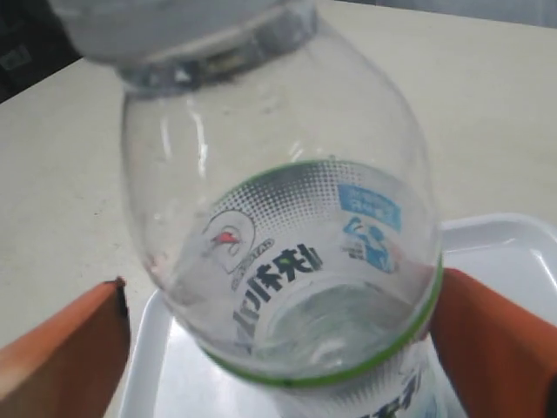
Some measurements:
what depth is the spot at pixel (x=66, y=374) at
8.8cm
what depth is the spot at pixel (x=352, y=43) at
53.5cm
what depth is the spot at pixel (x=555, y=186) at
29.6cm
